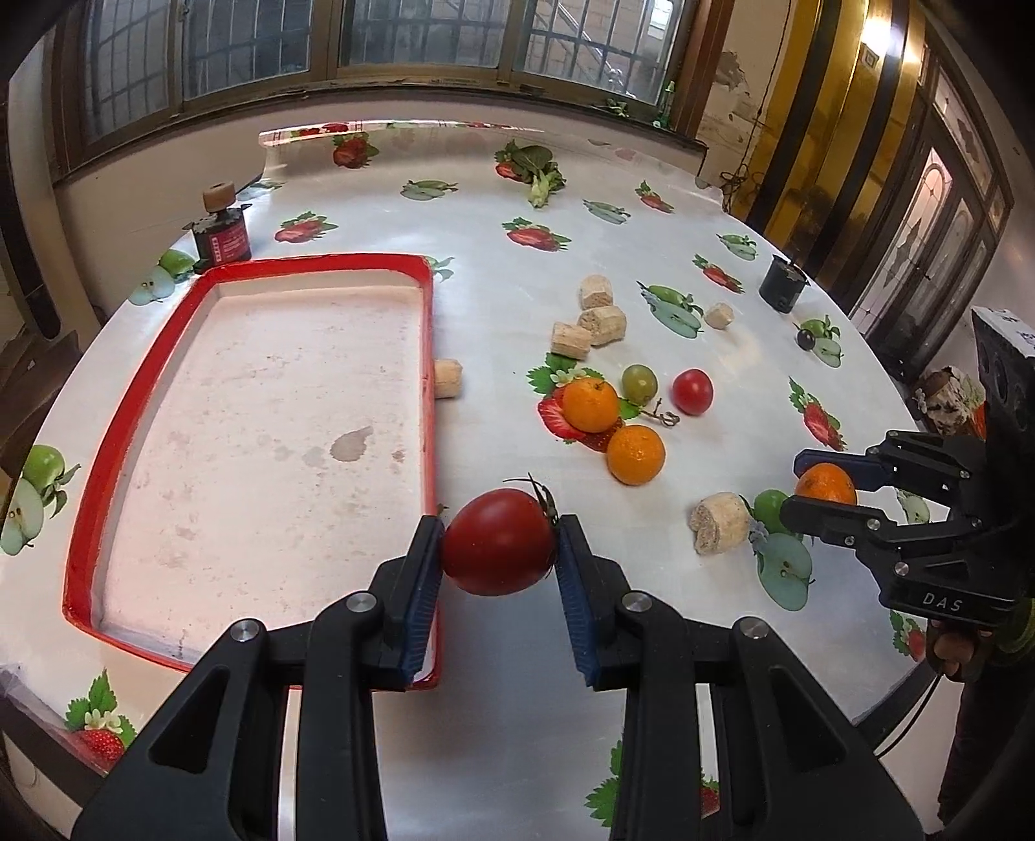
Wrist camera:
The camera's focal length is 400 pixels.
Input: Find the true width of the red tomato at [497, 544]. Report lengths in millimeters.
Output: 34 mm.
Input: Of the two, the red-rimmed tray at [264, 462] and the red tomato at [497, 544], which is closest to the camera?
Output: The red tomato.
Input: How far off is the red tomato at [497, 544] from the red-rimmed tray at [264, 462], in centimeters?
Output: 16.2 cm.
